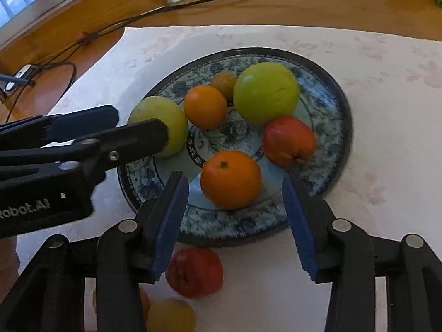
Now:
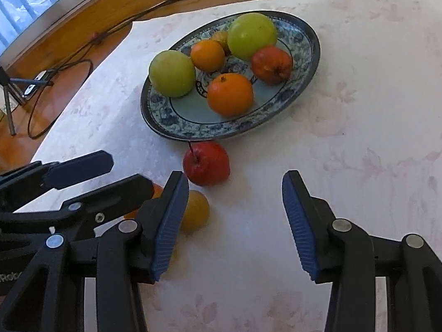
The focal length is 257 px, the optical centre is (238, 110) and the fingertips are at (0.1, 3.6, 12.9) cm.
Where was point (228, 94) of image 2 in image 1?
[227, 184]
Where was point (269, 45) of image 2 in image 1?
[288, 113]
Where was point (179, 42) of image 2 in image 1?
[172, 76]
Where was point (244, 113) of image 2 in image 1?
[246, 204]
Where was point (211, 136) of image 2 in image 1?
[203, 233]
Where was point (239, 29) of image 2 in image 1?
[252, 84]
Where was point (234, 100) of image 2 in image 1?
[235, 191]
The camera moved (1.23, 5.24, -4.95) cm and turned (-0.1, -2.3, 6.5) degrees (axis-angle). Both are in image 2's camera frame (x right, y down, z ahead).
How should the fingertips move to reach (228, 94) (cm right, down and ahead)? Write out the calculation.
In image 1: (227, 184)
Lens distortion: small
Corrected for the turn = (227, 184) rotated by (0.1, 2.3, -6.5) degrees = (246, 184)
Disparity in y = 184 - 94 = 90 px
Pixels from centre = 184 - 110 = 74 px
Depth = (focal length × move down - pixels from centre × move ahead) / disparity = (257 × 5.24 - 74 × (-4.95)) / 90 = (1346.68 - (-366.3)) / 90 = 1712.98 / 90 = 19.0 cm
Right of the camera = (x - centre x) × depth / focal length = (228 - 238) × 19.0 / 257 = -0.7 cm
Down from the camera = (y - centre y) × depth / focal length = (94 - 110) × 19.0 / 257 = -1.2 cm
From the fingertips = (right, down, depth) - fingertips = (-0.7, -1.2, 19.0) - (0.1, 3.6, 12.9) = (-0.8, -4.8, 6.1) cm
If I closed now, would that point be between the fingertips? no
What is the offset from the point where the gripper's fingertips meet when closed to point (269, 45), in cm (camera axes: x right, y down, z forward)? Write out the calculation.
In image 1: (288, 113)
Lens distortion: small
Corrected for the turn = (288, 113) rotated by (0.1, 2.3, -6.5) degrees = (299, 106)
Disparity in y = 106 - 45 = 61 px
Pixels from centre = 106 - 110 = -4 px
Depth = (focal length × move down - pixels from centre × move ahead) / disparity = (257 × 5.24 - (-4) × (-4.95)) / 61 = (1346.68 - 19.8) / 61 = 1326.88 / 61 = 21.8 cm
Right of the camera ≈ 2.8 cm
Down from the camera ≈ -5.7 cm
From the fingertips = (right, down, depth) - fingertips = (2.8, -5.7, 21.8) - (0.1, 3.6, 12.9) = (2.7, -9.3, 8.9) cm
If I closed now, would that point be between the fingertips? no
